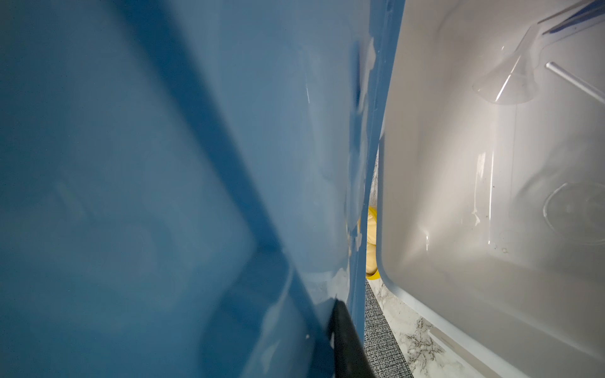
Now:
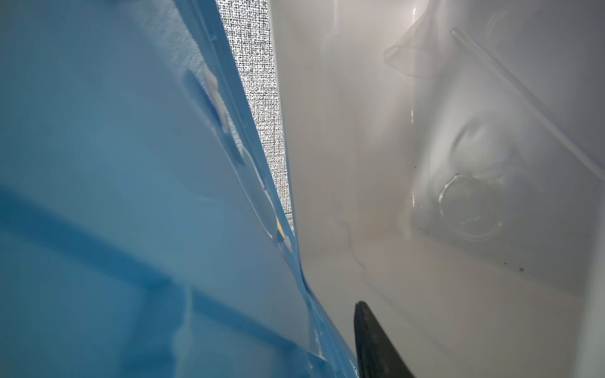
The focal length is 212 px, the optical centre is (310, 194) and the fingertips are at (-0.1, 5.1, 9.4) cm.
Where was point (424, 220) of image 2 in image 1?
[504, 237]
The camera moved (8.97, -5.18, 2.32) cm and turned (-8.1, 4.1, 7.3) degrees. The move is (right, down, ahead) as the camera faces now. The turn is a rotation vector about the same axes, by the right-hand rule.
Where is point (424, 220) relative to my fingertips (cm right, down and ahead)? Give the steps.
Same point in image 1: (504, 237)
Lens distortion: small
Without the rotation = (504, 237) rotated by (8.1, -4.1, -7.3) degrees = (478, 183)
Disparity in x = 478 − 424 = 54 px
Pixels from centre = 478 − 310 = 168 px
Depth = (focal length × move right − pixels from centre × move ahead) / disparity = (212 × 8.97 − 168 × 2.32) / 54 = (1901.64 − 389.76) / 54 = 1511.88 / 54 = 28.0 cm
Right of the camera = (x − centre x) × depth / focal length = (424 − 310) × 28.0 / 212 = 15.1 cm
Down from the camera = (y − centre y) × depth / focal length = (220 − 194) × 28.0 / 212 = 3.4 cm
From the fingertips = (right, down, depth) − fingertips = (15.1, 3.4, 28.0) − (-0.1, 5.1, 9.4) = (15.2, -1.7, 18.6) cm
Is that point where the fingertips would close? no
